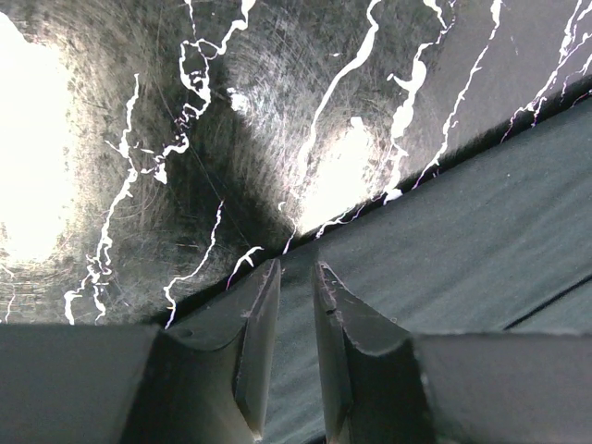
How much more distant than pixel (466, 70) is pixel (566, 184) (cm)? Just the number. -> 4.3
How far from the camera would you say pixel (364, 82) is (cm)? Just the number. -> 13.1
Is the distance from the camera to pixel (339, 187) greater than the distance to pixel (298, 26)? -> yes
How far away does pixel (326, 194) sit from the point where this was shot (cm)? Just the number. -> 14.7
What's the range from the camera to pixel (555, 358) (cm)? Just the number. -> 3.2
